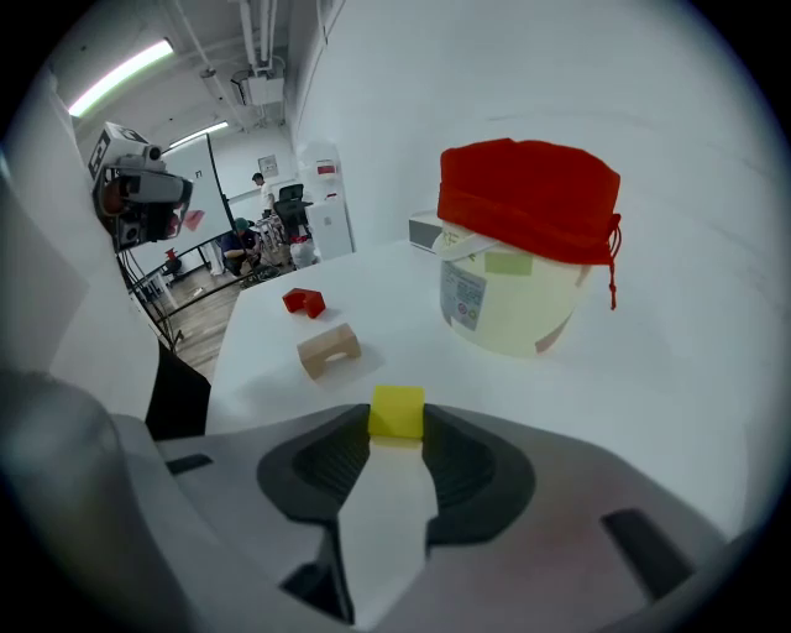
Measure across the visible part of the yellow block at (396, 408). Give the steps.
Actual size ≈ 3.3 cm
Edges: (395, 439), (397, 385)
Size in the image = sqrt((397 - 395)^2 + (439 - 385)^2) = 54 px
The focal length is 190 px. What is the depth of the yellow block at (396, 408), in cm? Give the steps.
Depth = focal length * actual size / size in the image = 190 * 3.3 / 54 = 11.6 cm
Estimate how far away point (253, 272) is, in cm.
229.3
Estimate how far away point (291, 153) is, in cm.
316.6
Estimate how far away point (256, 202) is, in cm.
328.6
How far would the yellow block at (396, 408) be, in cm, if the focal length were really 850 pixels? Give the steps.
Depth = focal length * actual size / size in the image = 850 * 3.3 / 54 = 51.9 cm
